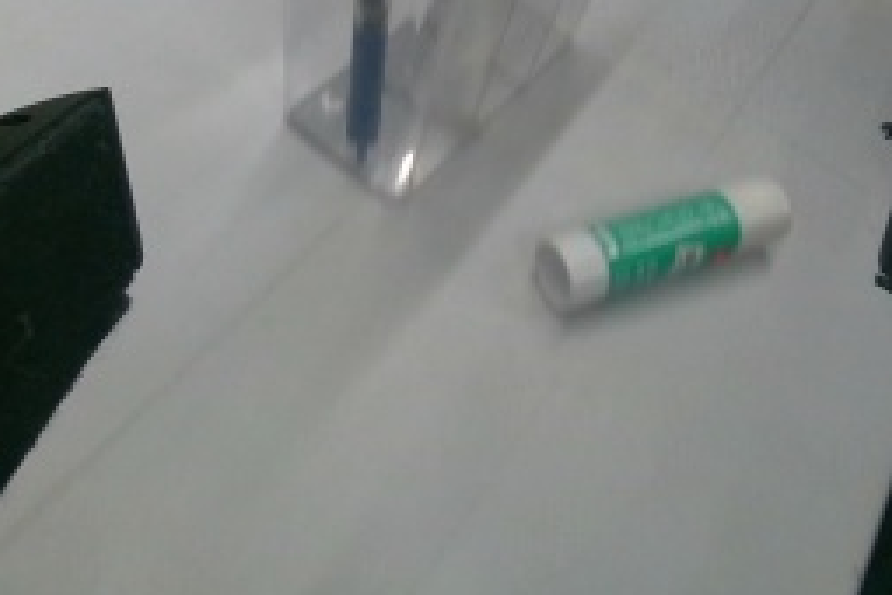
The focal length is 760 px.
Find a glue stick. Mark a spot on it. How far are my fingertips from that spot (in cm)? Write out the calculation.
Where the fingertips would meet: pixel (492, 156), depth ≈ 10.8 cm
Glue stick: pixel (662, 246), depth ≈ 25.9 cm
Ahead = object depth − fingertip depth = 25.9 − 10.8 = 15.1 cm
Right of the fingertips ≈ 6.5 cm
Down from the fingertips ≈ 2.4 cm
Distance = √(ahead² + right² + down²) = √(15.1² + 6.5² + 2.4²) = 16.6 cm
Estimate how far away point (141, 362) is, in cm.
22.7
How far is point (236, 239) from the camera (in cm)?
25.6
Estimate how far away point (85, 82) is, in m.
0.281
